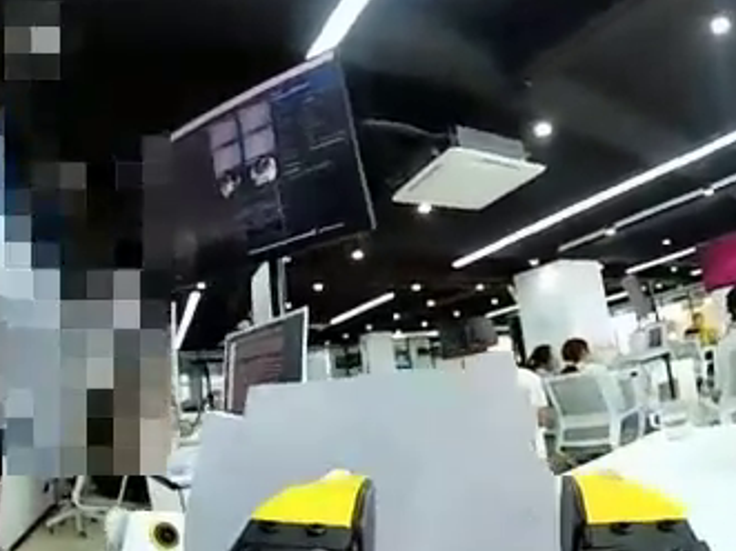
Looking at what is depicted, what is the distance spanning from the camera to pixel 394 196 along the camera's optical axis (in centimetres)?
374.8

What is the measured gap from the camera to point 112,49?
2.363 m

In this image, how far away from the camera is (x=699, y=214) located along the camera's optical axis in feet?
15.724

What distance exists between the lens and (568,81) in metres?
2.890

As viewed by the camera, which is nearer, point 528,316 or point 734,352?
point 734,352

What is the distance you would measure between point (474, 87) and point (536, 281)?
111.12 inches

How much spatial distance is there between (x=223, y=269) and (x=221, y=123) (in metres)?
0.307

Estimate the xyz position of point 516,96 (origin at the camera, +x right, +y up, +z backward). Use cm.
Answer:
(103.1, 130.0, -307.4)

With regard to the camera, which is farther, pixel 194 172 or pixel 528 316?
pixel 528 316

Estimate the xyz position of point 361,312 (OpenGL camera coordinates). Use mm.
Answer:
(-80, -414, -5319)

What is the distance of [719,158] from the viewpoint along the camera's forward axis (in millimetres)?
3683

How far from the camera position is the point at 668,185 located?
4.258 m

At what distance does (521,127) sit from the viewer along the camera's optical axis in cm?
344.0

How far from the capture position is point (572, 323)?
486.8cm

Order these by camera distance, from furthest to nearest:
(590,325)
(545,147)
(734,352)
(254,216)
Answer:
(590,325) → (545,147) → (734,352) → (254,216)

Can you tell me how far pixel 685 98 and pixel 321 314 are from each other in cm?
436.3

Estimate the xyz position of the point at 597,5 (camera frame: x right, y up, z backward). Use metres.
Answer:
(1.275, 1.627, -2.194)

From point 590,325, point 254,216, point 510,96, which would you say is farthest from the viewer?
point 590,325

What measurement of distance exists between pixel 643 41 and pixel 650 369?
8.033 ft

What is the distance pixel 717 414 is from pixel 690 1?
8.202ft

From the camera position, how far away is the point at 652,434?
3.115 ft

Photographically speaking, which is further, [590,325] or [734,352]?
[590,325]

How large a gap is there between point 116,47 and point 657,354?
4251 mm
